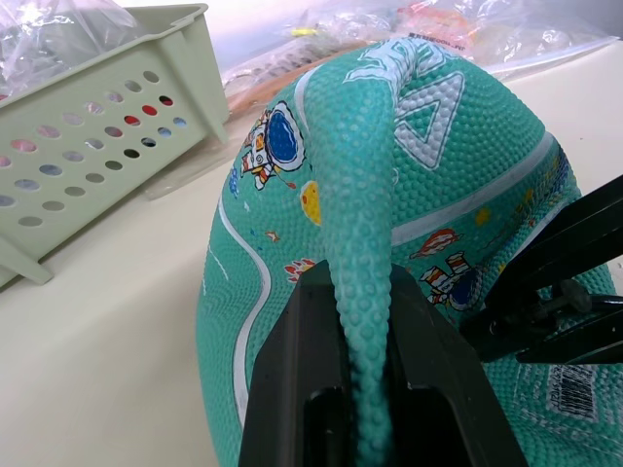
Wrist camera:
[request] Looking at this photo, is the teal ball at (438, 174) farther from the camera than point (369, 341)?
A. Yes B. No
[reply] A
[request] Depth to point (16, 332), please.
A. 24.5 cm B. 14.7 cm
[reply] A
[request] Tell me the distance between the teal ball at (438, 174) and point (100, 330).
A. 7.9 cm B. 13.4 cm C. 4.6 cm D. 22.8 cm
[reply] D
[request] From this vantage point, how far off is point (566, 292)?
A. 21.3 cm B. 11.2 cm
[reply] B
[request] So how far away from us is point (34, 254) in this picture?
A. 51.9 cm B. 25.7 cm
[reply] B
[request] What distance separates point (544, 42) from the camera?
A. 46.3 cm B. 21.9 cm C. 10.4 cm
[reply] A
